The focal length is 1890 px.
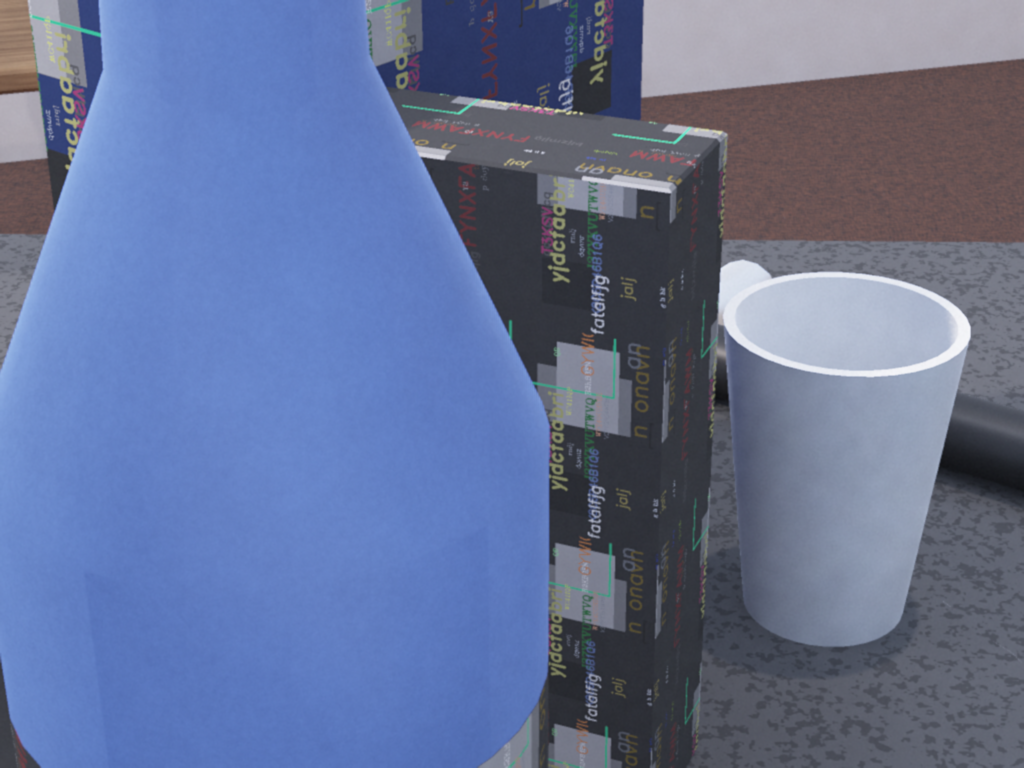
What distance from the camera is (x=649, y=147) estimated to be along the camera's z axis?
1.320 ft

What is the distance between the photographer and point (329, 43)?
0.217 m

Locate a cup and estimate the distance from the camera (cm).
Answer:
[836, 445], 49.1 cm

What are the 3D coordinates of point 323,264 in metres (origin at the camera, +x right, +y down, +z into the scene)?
(-0.022, -0.014, 0.218)

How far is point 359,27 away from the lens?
0.223 m

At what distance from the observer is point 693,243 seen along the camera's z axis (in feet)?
1.320

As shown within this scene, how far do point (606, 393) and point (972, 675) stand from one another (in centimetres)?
17.0

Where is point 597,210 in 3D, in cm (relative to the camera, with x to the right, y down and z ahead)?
(1.8, -3.6, 38.9)

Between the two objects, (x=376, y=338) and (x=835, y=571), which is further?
(x=835, y=571)

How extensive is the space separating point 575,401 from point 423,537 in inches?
7.43

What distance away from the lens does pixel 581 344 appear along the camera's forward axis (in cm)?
40.5

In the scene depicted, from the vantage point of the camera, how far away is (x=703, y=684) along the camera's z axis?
51.3cm

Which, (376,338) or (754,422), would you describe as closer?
(376,338)

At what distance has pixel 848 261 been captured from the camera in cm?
76.9

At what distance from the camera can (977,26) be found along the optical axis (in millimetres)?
3546

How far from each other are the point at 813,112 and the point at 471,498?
318.6 cm

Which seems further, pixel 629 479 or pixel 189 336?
pixel 629 479
